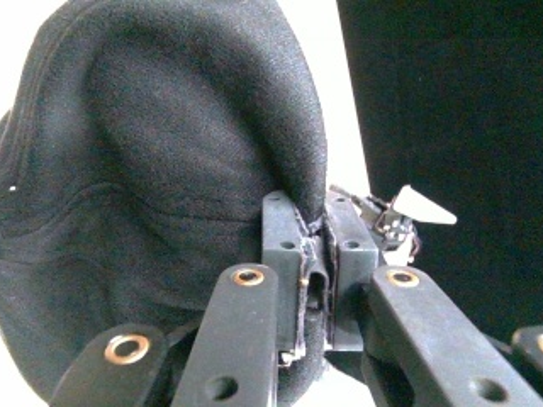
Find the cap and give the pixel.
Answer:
[151, 170]

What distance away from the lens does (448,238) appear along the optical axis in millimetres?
1358

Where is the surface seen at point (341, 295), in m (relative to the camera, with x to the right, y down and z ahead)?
(0.016, 0.021, 0.085)

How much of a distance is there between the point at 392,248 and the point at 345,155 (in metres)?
0.244

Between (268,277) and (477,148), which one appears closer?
(268,277)

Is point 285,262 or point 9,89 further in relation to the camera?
point 9,89

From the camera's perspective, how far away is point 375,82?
1.430m

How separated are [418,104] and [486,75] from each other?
231 millimetres

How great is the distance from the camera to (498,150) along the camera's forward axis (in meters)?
1.199

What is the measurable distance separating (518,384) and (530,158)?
135.4cm

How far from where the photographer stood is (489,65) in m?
1.172

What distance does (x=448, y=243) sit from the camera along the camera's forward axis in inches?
53.62

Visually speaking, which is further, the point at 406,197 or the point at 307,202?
the point at 406,197

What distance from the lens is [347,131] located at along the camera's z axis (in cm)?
73.0

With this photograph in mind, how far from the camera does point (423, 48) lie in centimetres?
129.1

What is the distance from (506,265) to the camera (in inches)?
49.05

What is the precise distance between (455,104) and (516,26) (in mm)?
273

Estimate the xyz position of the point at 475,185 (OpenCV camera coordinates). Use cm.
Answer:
(70.6, -6.2, 126.3)
